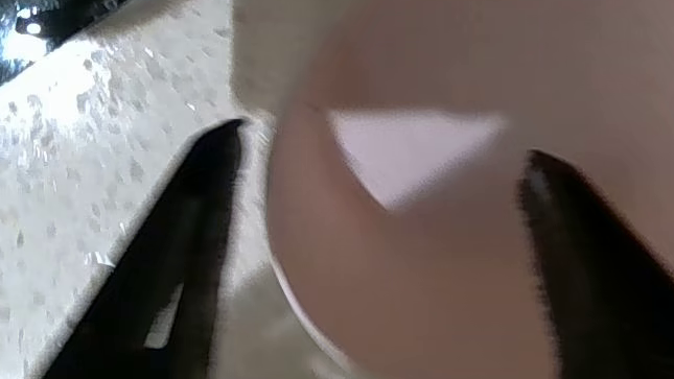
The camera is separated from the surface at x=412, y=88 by 18.3 centimeters.
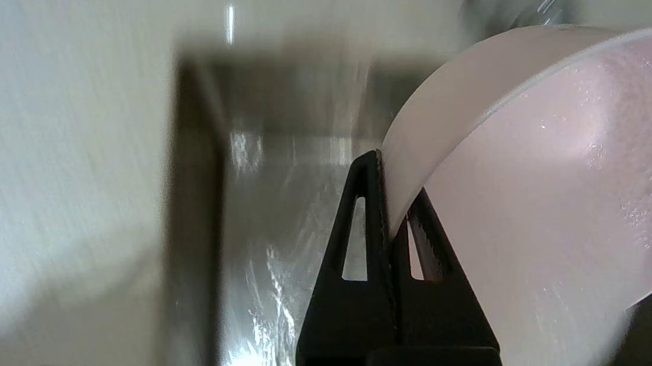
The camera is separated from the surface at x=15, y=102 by 29.2 centimeters.
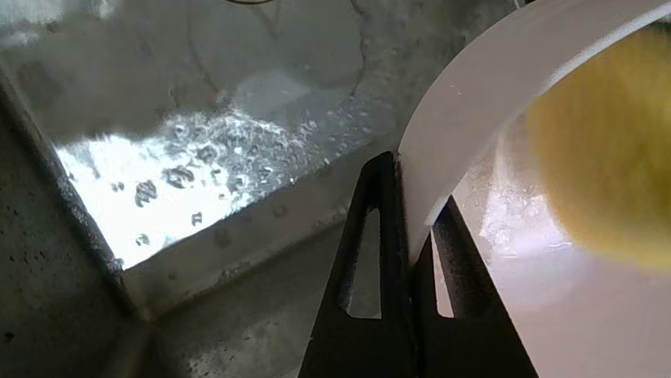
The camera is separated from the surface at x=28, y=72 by 41.3 centimeters.
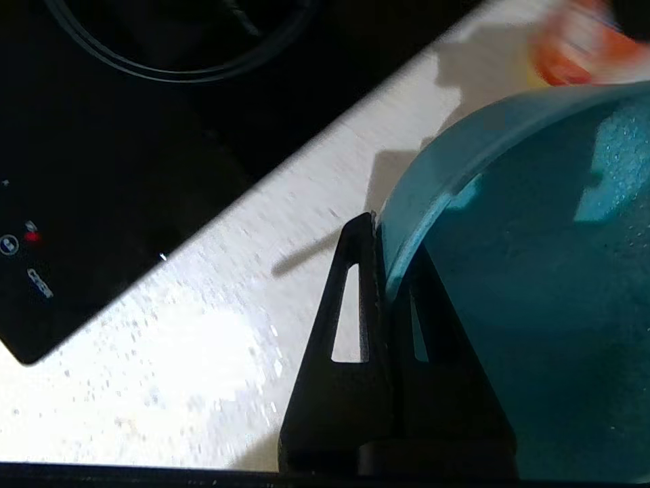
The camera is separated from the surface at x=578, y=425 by 14.9 centimeters.
